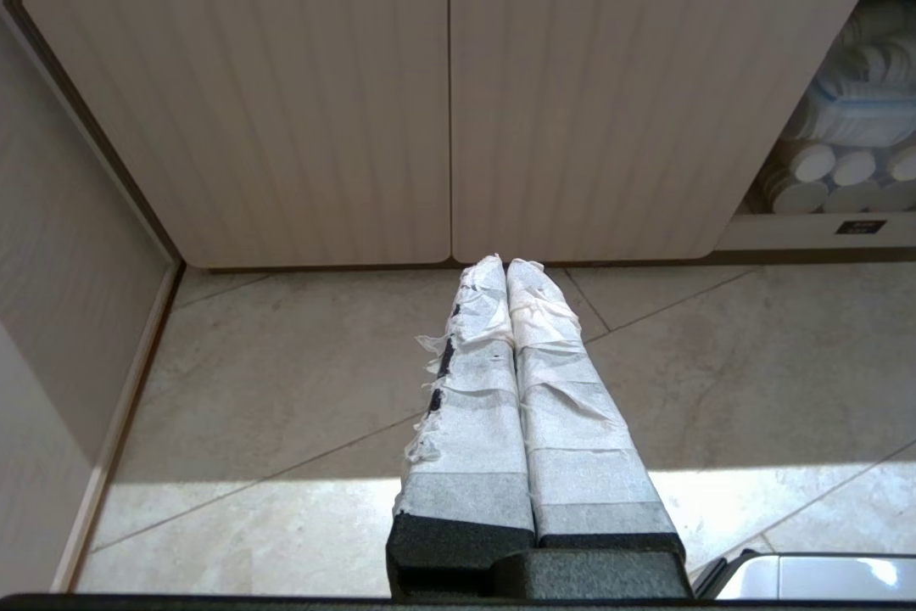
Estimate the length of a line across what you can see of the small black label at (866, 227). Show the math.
Actual size ≈ 7.1 cm
Opposite edges: (839, 227), (881, 227)
Size in pixels = 881 - 839 = 42 px
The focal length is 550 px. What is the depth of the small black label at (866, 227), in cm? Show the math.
Distance = focal length × actual size / size in pixels = 550 × 7.1 / 42 = 93.0 cm
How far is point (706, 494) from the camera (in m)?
0.750
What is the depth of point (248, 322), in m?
0.911
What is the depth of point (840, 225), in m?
0.892
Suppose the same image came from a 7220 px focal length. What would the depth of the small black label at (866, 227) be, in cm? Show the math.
Distance = focal length × actual size / size in pixels = 7220 × 7.1 / 42 = 1220.5 cm
